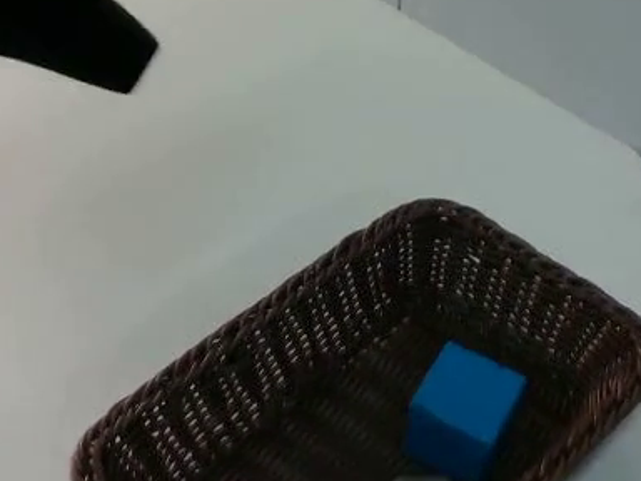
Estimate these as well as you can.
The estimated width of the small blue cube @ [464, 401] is 5.0 centimeters.
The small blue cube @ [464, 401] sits 55.5 centimeters from the camera.
